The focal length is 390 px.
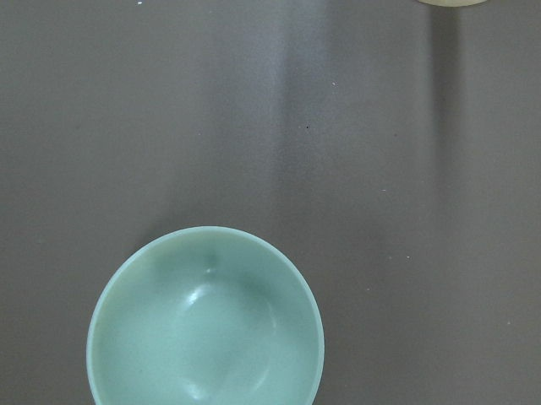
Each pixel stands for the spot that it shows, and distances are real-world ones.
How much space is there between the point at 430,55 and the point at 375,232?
157mm

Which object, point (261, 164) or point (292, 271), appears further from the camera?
point (261, 164)

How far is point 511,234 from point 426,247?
2.57 inches

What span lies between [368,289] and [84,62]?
0.29m

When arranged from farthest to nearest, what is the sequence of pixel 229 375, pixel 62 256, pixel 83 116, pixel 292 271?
pixel 83 116
pixel 62 256
pixel 229 375
pixel 292 271

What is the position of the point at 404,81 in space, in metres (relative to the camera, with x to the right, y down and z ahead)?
(0.108, -0.098, 0.318)

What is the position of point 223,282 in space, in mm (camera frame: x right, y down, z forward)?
(-34, 58, 279)

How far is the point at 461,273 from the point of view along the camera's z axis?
28.5 centimetres

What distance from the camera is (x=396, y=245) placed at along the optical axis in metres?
0.29

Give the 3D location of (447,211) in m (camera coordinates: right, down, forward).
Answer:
(0.133, 0.008, 0.295)

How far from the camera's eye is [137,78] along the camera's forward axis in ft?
1.05

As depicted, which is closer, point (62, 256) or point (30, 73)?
point (62, 256)

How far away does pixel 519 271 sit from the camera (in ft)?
0.93

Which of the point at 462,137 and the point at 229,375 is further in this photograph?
the point at 462,137

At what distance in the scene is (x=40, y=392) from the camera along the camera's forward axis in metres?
0.27

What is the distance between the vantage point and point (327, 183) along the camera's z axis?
0.30m

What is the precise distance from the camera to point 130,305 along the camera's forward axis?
0.811 ft

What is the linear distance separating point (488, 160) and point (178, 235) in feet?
0.79

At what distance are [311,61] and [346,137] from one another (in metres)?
0.07

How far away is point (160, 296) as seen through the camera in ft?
0.87

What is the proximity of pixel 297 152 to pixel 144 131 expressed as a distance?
0.403 feet

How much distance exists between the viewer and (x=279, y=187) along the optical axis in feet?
0.98

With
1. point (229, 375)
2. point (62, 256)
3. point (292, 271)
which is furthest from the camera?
point (62, 256)
